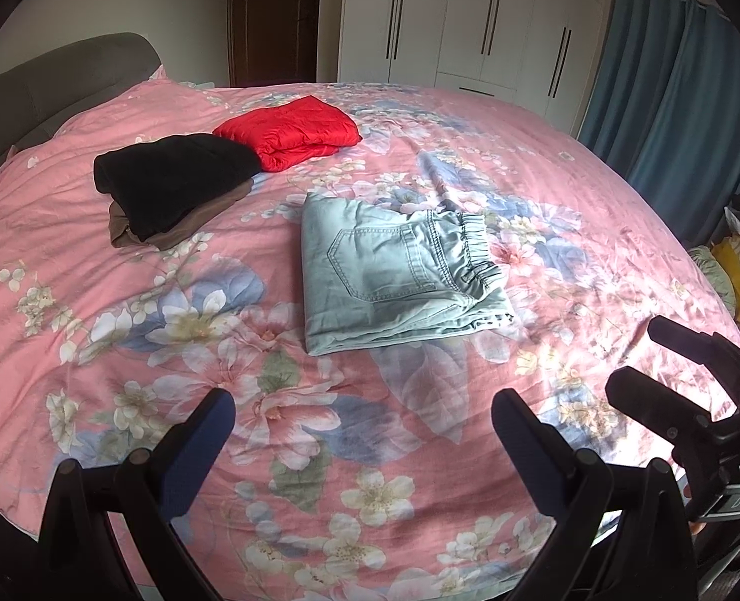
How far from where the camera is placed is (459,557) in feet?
0.559

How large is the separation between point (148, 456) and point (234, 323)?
25.8 centimetres

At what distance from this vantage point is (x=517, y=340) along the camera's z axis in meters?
0.320

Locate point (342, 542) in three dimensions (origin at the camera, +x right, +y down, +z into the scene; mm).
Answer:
(-20, 182, 177)

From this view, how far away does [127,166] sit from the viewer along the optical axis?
1.104 feet

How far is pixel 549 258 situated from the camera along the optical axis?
1.399 feet

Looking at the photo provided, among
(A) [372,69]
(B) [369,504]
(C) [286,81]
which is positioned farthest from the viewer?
(C) [286,81]

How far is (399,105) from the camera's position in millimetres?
901

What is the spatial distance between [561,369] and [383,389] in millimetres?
207

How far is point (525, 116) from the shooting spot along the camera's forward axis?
43.27 inches

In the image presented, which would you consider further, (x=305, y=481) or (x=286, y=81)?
(x=286, y=81)

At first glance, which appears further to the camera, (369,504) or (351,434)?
(351,434)

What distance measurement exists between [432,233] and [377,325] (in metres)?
0.147

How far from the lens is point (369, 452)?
23.2 cm

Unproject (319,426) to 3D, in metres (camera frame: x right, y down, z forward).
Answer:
(-0.043, 0.108, 0.244)

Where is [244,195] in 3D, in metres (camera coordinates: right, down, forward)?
(-0.212, -0.179, 0.468)

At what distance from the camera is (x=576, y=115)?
2.127 m

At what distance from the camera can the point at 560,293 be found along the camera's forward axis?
38.0 cm

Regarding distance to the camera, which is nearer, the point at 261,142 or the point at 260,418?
the point at 260,418

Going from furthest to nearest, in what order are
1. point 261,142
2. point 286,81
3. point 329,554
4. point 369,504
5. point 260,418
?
1. point 286,81
2. point 261,142
3. point 260,418
4. point 369,504
5. point 329,554

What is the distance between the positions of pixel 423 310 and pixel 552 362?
0.539 ft

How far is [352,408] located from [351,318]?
0.087 metres

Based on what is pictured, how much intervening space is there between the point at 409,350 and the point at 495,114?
3.810 feet
